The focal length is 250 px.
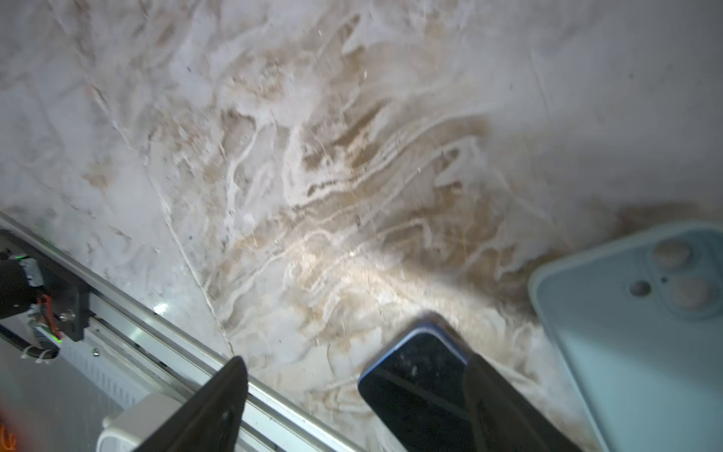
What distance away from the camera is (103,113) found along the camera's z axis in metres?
0.242

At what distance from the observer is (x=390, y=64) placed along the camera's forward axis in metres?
0.146

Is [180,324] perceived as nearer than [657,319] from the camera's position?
No

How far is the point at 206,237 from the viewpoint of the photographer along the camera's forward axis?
0.213 meters

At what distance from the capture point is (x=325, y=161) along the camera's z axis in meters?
0.167

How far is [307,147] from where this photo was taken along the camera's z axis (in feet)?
0.559

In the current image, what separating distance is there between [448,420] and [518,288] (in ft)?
0.278

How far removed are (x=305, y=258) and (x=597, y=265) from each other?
164 millimetres

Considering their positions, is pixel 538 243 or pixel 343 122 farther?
pixel 343 122

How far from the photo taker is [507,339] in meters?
0.142

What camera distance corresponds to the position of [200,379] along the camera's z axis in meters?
0.239

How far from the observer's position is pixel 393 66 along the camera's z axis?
14.5 cm

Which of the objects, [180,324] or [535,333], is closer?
[535,333]

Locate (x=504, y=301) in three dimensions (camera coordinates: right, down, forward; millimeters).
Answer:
(81, 40, 140)

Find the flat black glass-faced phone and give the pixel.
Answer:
[414,387]

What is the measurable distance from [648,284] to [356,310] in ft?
0.489

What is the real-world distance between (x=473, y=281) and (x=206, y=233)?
20.5 cm

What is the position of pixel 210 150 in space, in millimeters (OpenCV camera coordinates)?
(-116, -54, 200)
